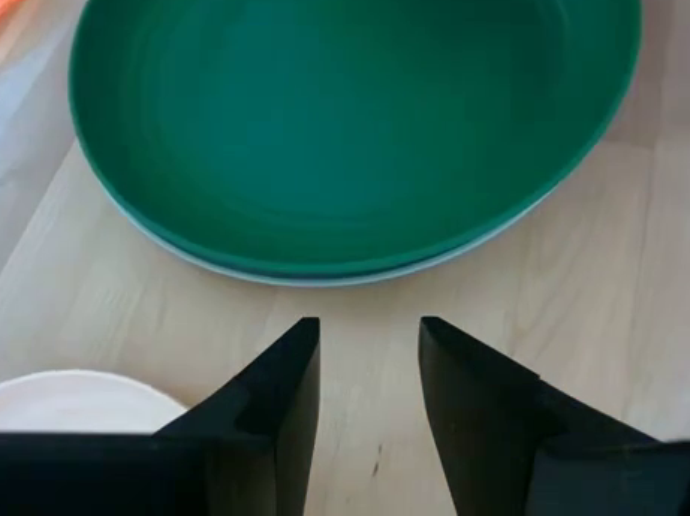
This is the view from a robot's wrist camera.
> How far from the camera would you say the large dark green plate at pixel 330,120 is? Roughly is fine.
The estimated depth of the large dark green plate at pixel 330,120 from the camera is 24 cm.
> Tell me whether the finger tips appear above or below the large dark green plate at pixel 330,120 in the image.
In the image, the finger tips are below the large dark green plate at pixel 330,120.
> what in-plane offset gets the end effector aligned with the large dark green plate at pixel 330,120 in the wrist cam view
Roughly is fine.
Pointing the fingers straight at the large dark green plate at pixel 330,120 calls for a shift of 1 cm to the left and 4 cm up.
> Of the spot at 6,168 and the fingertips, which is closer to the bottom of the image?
The fingertips are nearer the bottom of the image than the spot at 6,168.
